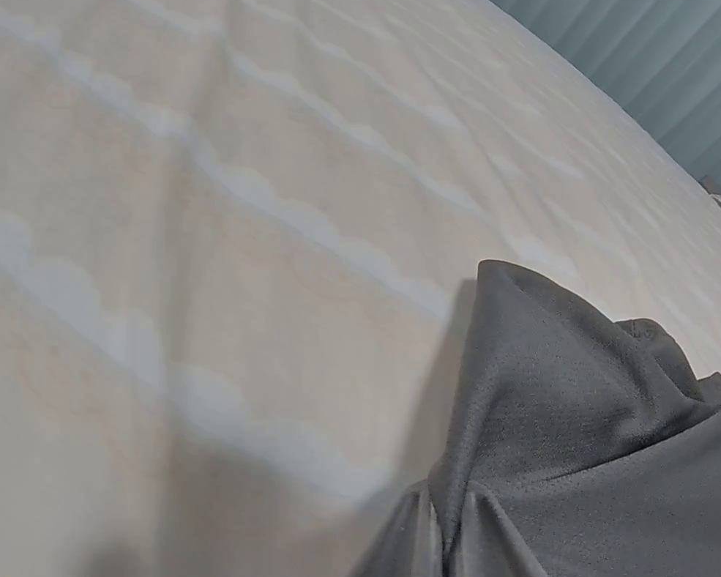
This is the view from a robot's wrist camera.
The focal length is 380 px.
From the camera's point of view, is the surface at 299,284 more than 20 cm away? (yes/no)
No
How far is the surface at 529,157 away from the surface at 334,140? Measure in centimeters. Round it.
About 18 cm
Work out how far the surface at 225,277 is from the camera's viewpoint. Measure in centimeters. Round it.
About 12 cm
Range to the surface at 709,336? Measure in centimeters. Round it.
About 27 cm
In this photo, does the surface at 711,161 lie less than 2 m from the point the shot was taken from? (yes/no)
Yes
